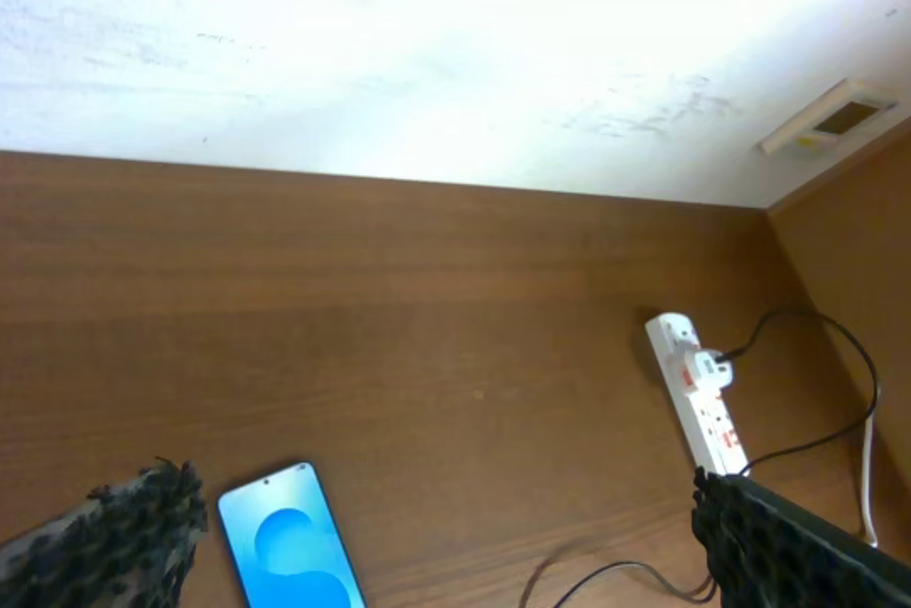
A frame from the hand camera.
Move the end effector until it points at the phone at 292,563 — how far in each direction, sideways and vertical? I need it in inches.
Answer:
left by 4.7 / down by 10.6
would 14 in of forward travel leave the gripper short of the phone at 292,563
Answer:
no
